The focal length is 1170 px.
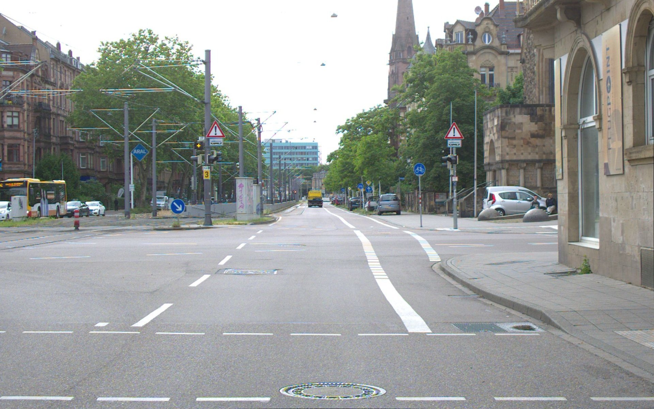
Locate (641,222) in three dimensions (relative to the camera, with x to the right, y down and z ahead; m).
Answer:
(4.56, 0.32, 16.80)

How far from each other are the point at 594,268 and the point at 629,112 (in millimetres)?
3332

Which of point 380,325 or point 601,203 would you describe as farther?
point 601,203

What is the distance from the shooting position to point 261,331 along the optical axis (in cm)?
1273

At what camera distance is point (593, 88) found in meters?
20.8

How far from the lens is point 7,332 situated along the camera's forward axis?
1241cm

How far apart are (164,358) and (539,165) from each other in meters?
63.8

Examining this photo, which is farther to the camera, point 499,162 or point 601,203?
point 499,162

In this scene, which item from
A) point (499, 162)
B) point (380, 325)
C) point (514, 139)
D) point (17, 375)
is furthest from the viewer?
point (499, 162)

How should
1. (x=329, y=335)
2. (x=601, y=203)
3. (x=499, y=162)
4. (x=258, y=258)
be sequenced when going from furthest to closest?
1. (x=499, y=162)
2. (x=258, y=258)
3. (x=601, y=203)
4. (x=329, y=335)

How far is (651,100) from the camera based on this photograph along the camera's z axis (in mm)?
16628

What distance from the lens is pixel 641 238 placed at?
16.8 m

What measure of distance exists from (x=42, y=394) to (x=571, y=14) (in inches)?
536

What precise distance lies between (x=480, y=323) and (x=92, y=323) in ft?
14.6

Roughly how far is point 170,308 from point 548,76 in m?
66.8

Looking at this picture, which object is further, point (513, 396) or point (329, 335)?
point (329, 335)

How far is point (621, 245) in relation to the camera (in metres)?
18.0

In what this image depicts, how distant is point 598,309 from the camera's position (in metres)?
13.9

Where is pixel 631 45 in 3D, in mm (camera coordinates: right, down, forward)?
(4511, -2255, 17152)

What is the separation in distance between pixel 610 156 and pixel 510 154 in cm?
5415

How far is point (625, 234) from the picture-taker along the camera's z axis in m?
17.7

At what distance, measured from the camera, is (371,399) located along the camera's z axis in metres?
8.33

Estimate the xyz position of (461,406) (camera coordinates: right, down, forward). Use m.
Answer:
(0.95, 1.43, 8.13)
